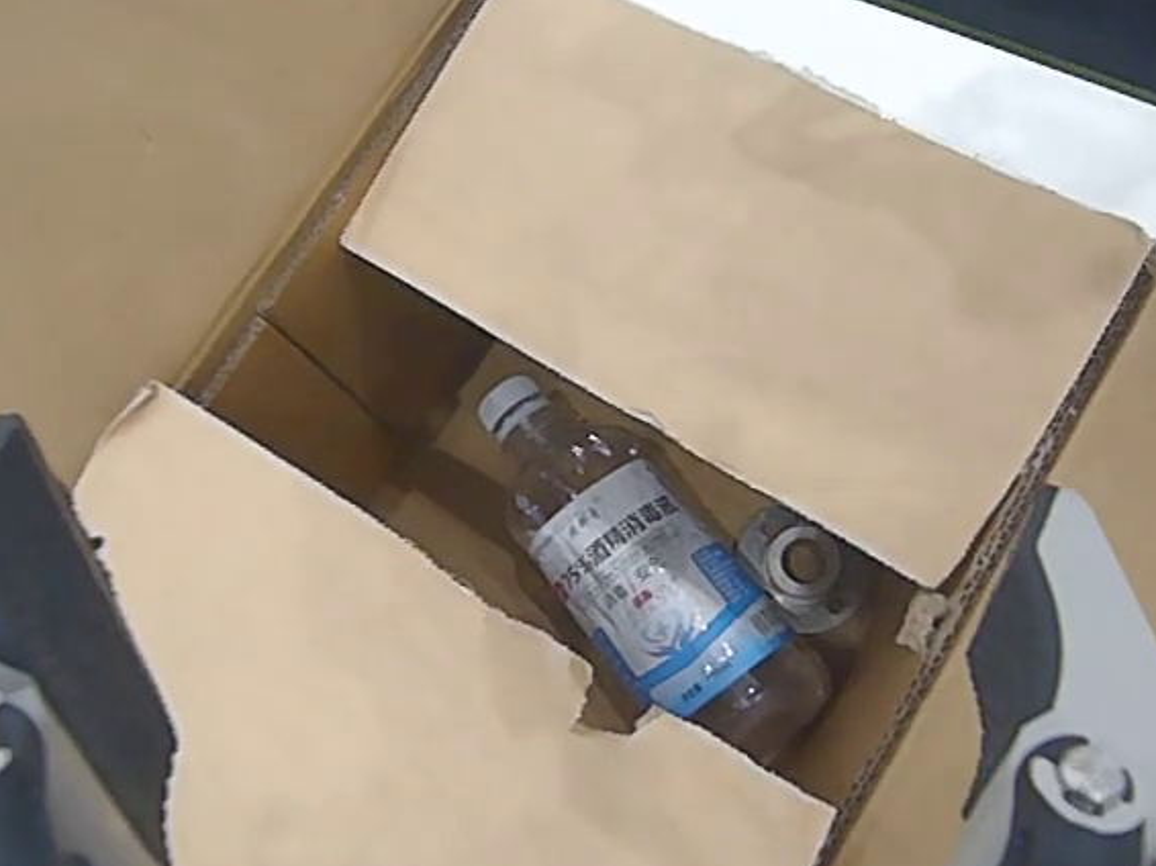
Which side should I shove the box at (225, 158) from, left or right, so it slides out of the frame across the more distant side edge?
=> left
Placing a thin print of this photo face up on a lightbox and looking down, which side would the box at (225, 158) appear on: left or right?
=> left
